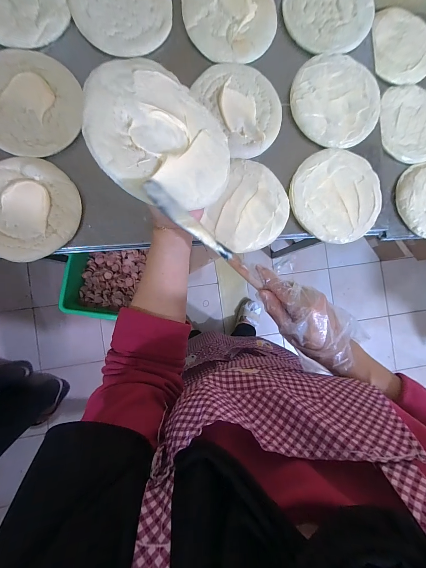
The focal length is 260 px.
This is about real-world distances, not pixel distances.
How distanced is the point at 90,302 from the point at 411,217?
988 millimetres

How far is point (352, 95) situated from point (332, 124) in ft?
0.276

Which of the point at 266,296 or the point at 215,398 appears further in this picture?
the point at 266,296

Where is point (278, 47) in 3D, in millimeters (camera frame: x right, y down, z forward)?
(148, -532, 587)

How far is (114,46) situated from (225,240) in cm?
46.5

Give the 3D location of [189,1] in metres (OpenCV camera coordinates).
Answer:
(-0.050, -0.601, 0.555)

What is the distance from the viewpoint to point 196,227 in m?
0.289

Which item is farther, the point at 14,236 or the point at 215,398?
the point at 14,236

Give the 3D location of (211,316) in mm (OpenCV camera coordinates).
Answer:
(-6, 168, 1343)

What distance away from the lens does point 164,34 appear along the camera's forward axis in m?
0.555

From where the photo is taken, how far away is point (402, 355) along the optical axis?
1448mm

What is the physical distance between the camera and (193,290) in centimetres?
131.6

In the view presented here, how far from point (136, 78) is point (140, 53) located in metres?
0.346

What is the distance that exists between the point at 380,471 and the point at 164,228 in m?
0.311

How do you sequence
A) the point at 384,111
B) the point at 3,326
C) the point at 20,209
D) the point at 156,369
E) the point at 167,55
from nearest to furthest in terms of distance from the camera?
1. the point at 156,369
2. the point at 20,209
3. the point at 167,55
4. the point at 384,111
5. the point at 3,326

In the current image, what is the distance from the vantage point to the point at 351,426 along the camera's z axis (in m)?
0.208

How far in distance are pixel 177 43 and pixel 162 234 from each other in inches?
19.78

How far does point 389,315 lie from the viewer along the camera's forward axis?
1.451 metres

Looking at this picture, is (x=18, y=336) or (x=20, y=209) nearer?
(x=20, y=209)

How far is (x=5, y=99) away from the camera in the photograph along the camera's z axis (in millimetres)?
502

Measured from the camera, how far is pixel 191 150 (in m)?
0.336

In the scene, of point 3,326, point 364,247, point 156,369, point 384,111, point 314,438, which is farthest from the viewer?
point 364,247

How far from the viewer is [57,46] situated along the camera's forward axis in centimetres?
53.0
